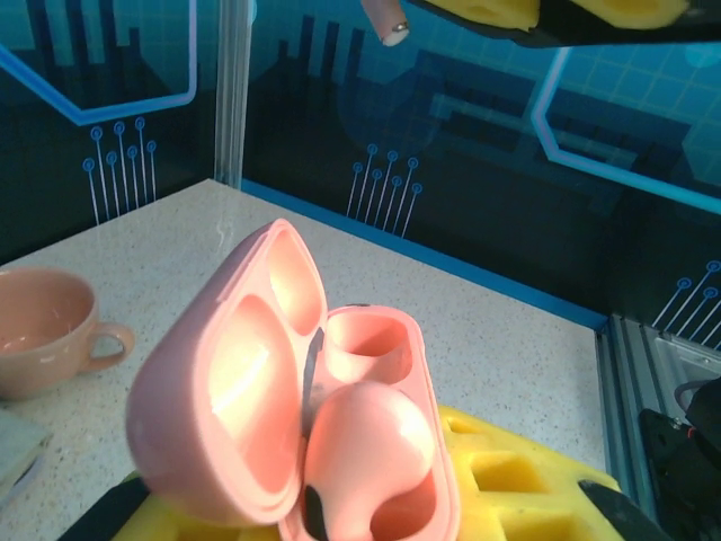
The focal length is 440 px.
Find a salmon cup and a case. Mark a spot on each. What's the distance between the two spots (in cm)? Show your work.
Salmon cup: at (45, 333), depth: about 42.1 cm
Case: at (231, 406), depth: about 5.1 cm
Offset in the image plane: about 29.4 cm
Depth offset = 42.1 - 5.1 = 37.0 cm
Straight-line distance = sqrt(offset in the image plane^2 + depth offset^2) = sqrt(29.4^2 + 37.0^2) = 47.3 cm
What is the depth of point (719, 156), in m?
0.561
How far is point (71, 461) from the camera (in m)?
0.346
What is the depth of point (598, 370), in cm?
57.6
